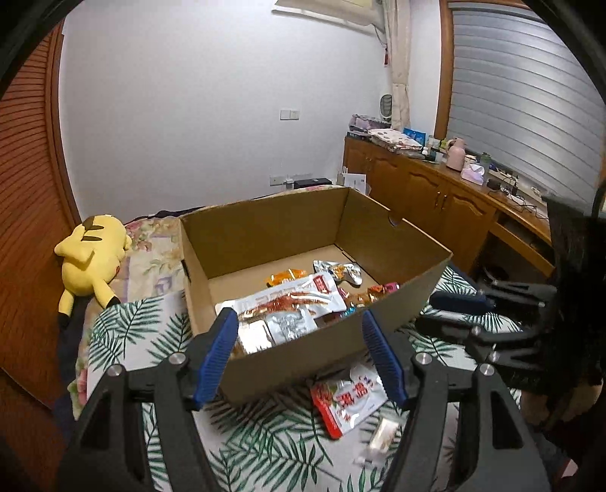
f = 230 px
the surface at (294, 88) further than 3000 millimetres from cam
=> no
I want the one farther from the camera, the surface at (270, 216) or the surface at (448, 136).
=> the surface at (448, 136)
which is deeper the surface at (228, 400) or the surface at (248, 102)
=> the surface at (248, 102)
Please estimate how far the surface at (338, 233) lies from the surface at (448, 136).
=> roughly 1799 millimetres
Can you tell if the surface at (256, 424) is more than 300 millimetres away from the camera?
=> no
